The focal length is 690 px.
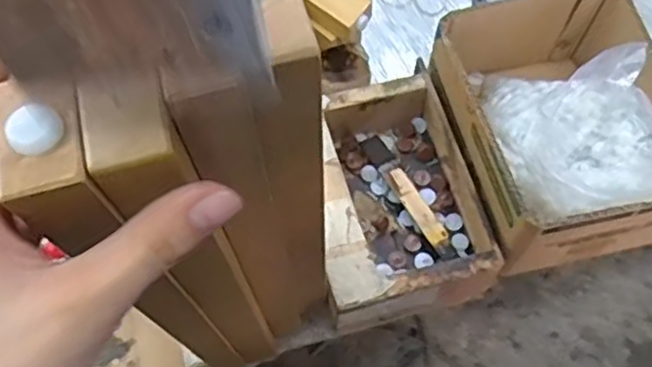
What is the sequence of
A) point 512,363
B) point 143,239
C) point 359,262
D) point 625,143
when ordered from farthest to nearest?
point 512,363, point 625,143, point 359,262, point 143,239

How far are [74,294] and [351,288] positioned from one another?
0.41m

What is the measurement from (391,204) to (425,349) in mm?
838

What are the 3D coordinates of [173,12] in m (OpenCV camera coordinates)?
(-0.036, -0.040, 0.163)

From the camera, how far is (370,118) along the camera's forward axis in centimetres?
74.3

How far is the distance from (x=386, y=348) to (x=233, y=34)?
135.2 cm

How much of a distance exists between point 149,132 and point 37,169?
35 millimetres

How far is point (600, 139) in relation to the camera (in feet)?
2.28

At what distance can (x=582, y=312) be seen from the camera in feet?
5.04

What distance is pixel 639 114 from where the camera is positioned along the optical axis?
2.194 feet

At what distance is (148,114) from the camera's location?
0.716ft

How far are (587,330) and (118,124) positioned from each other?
1.49m

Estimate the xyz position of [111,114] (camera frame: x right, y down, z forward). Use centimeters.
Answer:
(-6.8, -2.2, 22.0)

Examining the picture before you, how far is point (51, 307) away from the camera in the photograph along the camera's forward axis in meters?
0.20

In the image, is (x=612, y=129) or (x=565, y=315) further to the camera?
(x=565, y=315)

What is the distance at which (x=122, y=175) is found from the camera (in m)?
0.22

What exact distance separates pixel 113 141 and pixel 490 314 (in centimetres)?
138.0

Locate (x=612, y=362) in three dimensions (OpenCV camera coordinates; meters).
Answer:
(0.598, 0.373, 1.451)

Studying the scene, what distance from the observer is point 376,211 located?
714 millimetres

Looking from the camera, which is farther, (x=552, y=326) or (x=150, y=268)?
(x=552, y=326)

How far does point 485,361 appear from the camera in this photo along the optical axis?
1.47 m

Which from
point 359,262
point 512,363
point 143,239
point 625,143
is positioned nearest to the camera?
point 143,239

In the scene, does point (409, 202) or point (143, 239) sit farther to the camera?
point (409, 202)
